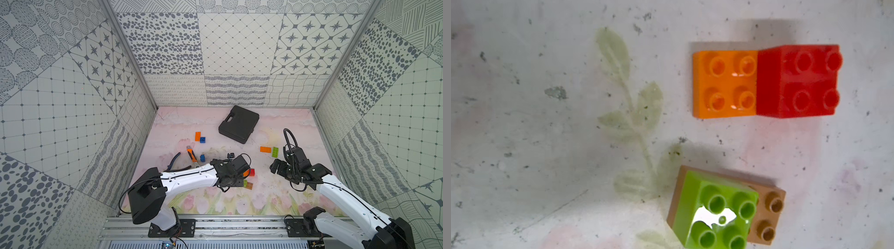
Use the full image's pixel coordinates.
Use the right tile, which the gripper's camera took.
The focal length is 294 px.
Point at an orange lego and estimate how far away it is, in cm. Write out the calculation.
Location: (725, 82)
Edge pixels: (692, 85), (756, 84)
Size in pixels = √((756 − 692)² + (85 − 84)²) = 64 px
Real size ≈ 3.4 cm
Distance from the camera = focal length × real size / size in pixels = 294 × 3.4 / 64 = 15.6 cm
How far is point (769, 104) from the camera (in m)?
0.144
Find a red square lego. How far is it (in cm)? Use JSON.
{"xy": [797, 80], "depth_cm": 13.8}
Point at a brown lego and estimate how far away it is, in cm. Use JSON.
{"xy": [770, 215], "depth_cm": 16.8}
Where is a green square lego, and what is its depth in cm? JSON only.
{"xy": [718, 218], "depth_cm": 13.8}
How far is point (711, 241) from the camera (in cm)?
13.8
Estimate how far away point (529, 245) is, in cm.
14.9
